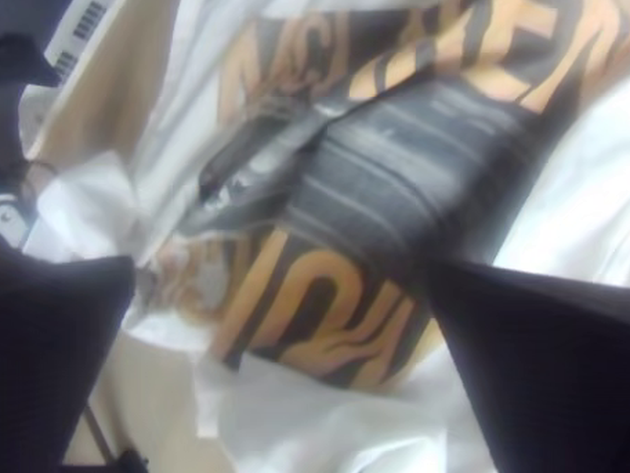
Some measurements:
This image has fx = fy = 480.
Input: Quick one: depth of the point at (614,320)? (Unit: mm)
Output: 53 millimetres
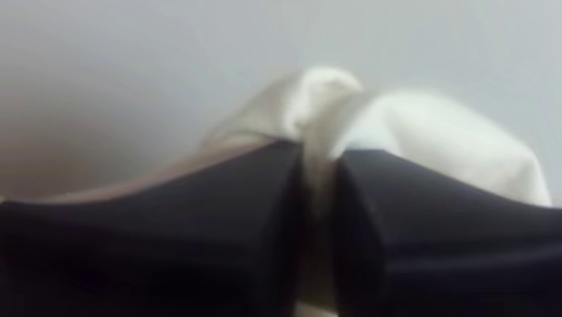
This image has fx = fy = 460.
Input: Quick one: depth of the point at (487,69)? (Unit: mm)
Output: 363 millimetres
